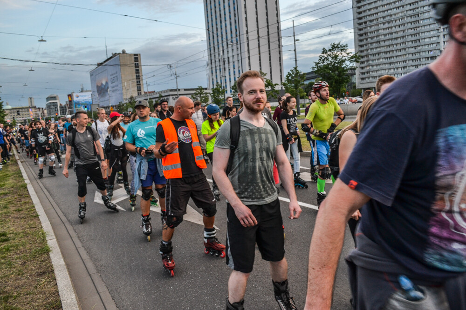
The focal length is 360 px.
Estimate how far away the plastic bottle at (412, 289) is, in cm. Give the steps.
Opposite edges: (398, 276), (424, 298)
True size ≈ 10.2 cm
Size in the image = sqrt((424 - 398)^2 + (298 - 276)^2) = 34 px
Distance from the camera = focal length * true size / size in the image = 360 * 10.2 / 34 = 108.0 cm
